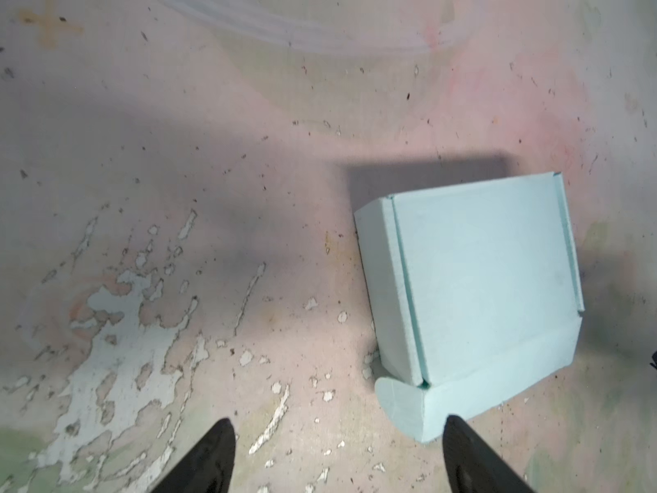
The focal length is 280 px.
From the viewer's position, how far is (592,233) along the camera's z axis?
0.931 ft

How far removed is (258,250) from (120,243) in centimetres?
6.8

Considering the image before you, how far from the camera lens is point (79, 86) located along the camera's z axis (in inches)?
5.85

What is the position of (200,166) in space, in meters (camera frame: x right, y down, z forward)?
(-0.072, -0.041, 0.163)

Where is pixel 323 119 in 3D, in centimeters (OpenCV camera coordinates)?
(-0.3, -7.8, 19.1)

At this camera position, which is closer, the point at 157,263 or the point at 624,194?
the point at 157,263

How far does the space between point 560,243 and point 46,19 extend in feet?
1.069

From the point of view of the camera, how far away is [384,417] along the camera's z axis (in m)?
0.185

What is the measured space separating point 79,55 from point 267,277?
0.139 meters

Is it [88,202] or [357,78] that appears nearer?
[88,202]

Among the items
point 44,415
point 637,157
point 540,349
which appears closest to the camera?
point 44,415

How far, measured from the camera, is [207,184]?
0.163m

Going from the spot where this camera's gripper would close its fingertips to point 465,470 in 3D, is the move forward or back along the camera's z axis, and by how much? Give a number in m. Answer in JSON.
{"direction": "back", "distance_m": 0.020}

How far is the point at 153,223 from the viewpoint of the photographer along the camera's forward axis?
15.2 cm

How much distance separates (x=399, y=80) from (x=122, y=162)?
188 mm

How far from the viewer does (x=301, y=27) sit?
0.630 feet

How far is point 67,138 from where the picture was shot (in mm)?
144

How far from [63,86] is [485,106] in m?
0.285

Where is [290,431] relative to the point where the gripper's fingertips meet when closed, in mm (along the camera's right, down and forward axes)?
(-26, 48, 74)

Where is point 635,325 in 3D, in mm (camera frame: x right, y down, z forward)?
(351, 84, 299)

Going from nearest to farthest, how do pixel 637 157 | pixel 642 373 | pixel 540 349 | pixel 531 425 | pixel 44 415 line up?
pixel 44 415 < pixel 540 349 < pixel 531 425 < pixel 642 373 < pixel 637 157

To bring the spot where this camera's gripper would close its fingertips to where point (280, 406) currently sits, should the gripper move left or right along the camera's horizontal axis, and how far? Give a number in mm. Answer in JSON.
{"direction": "left", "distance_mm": 31}

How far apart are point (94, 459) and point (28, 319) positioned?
0.071 m

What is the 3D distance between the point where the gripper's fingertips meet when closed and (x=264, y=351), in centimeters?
8.5

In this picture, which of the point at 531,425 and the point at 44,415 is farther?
the point at 531,425

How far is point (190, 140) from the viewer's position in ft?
0.534

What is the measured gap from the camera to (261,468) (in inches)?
6.17
